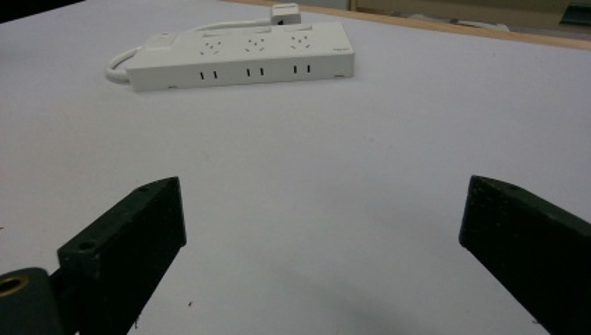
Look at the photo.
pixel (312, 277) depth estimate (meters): 0.145
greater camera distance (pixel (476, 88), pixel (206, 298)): pixel (476, 88)
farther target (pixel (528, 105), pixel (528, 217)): pixel (528, 105)
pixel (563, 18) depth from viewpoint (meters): 1.057
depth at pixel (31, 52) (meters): 0.385
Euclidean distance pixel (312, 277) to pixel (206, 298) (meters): 0.050
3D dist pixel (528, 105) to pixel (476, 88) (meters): 0.042
